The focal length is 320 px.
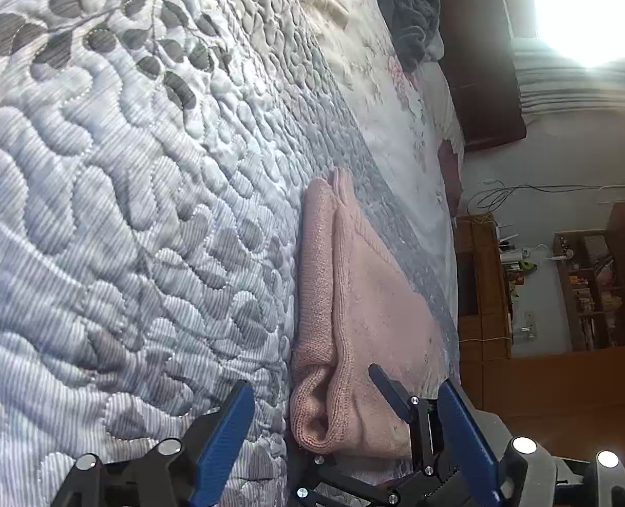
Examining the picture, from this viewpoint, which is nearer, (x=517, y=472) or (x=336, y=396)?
(x=517, y=472)

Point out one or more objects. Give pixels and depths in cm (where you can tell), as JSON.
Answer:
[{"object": "garment", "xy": [356, 320]}, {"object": "quilted bedspread", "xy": [88, 207], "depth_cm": 9.4}]

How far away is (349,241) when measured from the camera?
29.9 centimetres

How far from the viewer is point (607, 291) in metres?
1.717

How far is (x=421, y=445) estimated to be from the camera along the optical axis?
19.8 cm

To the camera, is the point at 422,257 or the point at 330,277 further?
the point at 422,257

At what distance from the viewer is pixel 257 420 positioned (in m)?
0.152

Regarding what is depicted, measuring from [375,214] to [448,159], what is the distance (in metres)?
1.016

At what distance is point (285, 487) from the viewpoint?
159mm

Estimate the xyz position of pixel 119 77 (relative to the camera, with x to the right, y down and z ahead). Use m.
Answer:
(-0.088, -0.082, 0.106)

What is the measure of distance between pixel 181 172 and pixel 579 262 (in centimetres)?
300.4

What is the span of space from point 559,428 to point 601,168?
1.867m

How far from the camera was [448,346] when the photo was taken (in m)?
0.744

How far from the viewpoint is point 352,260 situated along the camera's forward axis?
0.968 feet

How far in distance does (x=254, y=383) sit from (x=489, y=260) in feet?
7.543

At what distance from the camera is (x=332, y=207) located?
0.944ft

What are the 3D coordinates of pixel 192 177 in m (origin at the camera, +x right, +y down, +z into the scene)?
(-0.060, -0.039, 0.148)

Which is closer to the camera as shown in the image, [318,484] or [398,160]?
[318,484]
